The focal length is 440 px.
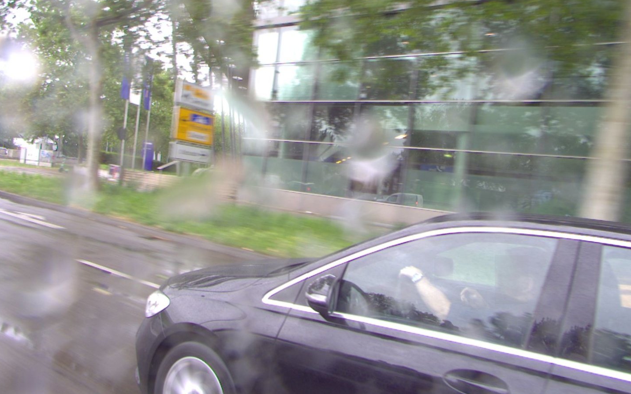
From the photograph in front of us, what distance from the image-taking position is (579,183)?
50.8 feet

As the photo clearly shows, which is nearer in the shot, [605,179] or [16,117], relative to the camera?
[605,179]

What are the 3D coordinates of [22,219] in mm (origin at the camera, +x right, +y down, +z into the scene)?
(-6824, 498, 10244)

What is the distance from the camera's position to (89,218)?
475 inches

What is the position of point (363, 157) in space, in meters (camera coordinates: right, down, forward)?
(4.25, -3.36, 38.81)

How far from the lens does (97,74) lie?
14.9m

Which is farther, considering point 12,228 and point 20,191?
point 20,191

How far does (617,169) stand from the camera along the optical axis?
7.22 metres

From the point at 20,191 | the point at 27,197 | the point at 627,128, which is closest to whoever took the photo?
the point at 627,128

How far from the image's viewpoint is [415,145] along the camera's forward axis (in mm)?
18798

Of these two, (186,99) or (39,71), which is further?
(39,71)

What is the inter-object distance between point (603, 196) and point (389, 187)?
104 feet

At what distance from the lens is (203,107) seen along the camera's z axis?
522 inches

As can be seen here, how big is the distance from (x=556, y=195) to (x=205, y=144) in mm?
12574

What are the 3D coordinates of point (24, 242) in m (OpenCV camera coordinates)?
(-5.08, 0.76, 7.69)

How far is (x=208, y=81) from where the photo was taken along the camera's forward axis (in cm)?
1786

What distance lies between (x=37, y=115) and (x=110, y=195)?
33680 millimetres

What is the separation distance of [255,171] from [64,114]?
3620 centimetres

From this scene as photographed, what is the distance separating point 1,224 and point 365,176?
3157 cm

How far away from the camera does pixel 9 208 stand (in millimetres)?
12057

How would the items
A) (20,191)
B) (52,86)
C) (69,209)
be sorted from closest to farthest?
(69,209), (20,191), (52,86)

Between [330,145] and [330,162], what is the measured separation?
53731 millimetres

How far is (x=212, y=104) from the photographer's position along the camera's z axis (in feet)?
44.5
